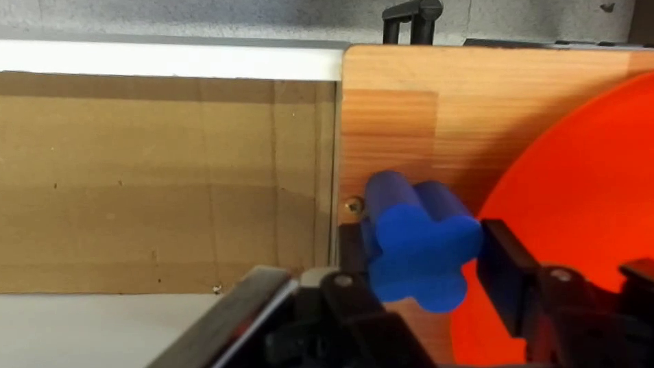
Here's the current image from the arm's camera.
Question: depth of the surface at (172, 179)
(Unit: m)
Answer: 0.310 metres.

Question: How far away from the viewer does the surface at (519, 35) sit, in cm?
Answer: 77.9 centimetres.

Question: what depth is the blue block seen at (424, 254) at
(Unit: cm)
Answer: 16.4 centimetres.

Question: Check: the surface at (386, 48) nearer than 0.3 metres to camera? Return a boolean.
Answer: True

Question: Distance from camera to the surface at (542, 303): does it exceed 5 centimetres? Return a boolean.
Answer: True

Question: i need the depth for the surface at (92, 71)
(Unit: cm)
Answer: 22.3 centimetres.

